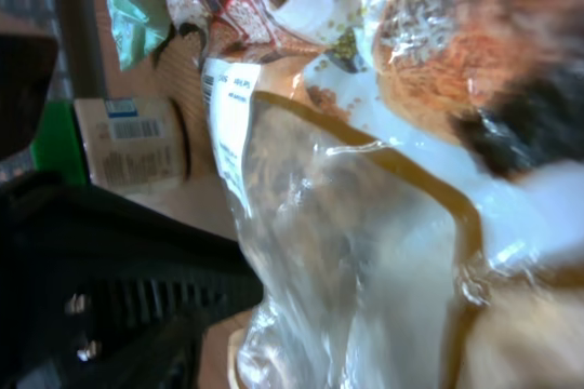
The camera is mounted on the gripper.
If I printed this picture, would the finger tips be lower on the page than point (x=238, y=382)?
No.

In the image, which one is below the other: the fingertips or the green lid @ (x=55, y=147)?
The fingertips appear below the green lid @ (x=55, y=147) in the image.

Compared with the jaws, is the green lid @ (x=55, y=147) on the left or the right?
Left for the green lid @ (x=55, y=147).

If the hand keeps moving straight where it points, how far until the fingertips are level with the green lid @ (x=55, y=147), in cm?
11.9 centimeters in the pointing direction.

